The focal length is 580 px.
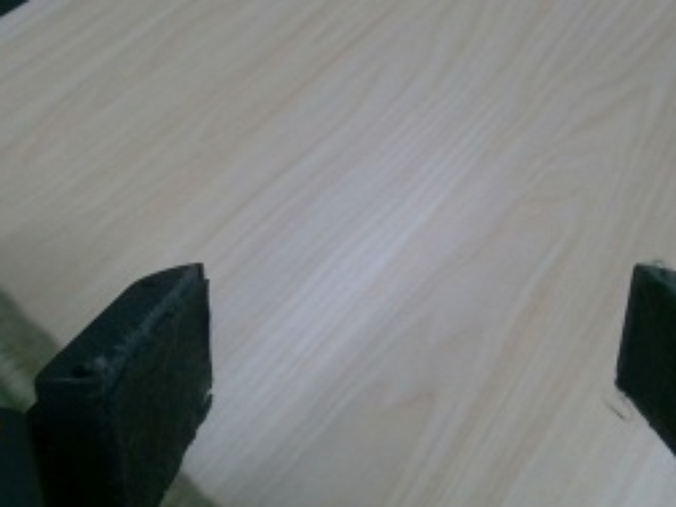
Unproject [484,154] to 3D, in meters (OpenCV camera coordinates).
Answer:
(0.082, -0.055, 0.323)

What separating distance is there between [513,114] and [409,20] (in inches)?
4.01

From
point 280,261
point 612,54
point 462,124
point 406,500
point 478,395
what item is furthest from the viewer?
point 612,54

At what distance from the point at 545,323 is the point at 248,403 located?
141 mm

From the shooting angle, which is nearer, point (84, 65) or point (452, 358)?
point (452, 358)

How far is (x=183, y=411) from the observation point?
86 mm

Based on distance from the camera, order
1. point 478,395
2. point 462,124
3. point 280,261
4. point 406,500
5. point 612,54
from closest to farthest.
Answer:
point 406,500 < point 478,395 < point 280,261 < point 462,124 < point 612,54

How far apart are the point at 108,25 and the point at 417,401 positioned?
311mm

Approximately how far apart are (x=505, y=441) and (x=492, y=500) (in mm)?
25

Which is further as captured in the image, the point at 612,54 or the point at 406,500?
the point at 612,54

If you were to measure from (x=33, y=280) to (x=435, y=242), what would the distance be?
19.8 cm

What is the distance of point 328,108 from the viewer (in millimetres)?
343

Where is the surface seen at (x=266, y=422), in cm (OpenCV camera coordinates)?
(-3.0, 7.2, 25.0)

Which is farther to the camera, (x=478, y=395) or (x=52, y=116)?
(x=52, y=116)

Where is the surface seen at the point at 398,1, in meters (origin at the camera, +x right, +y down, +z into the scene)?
(0.041, -0.170, 0.394)

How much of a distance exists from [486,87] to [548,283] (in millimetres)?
135

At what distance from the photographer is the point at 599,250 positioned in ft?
0.948

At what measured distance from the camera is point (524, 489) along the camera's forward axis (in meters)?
0.233

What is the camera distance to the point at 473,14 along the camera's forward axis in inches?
15.19

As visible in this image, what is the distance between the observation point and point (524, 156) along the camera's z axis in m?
0.321

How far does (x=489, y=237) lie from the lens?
29.4cm

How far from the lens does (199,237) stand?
298 millimetres

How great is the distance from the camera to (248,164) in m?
0.323
